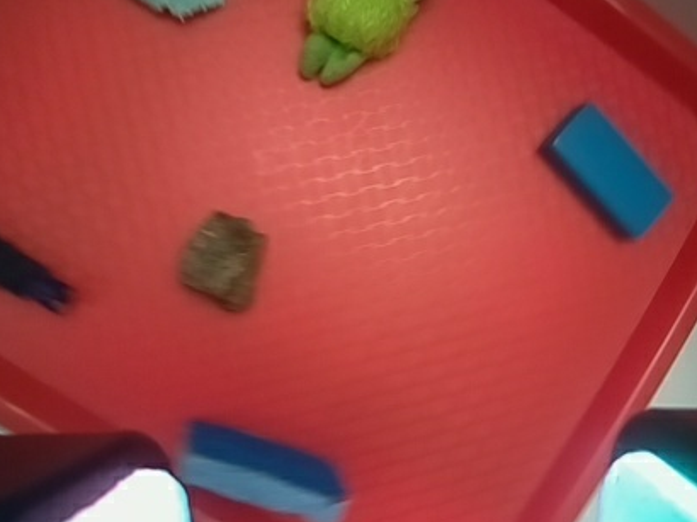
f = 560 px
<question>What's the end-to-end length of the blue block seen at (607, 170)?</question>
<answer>67mm</answer>
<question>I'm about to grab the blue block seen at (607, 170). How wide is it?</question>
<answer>34mm</answer>
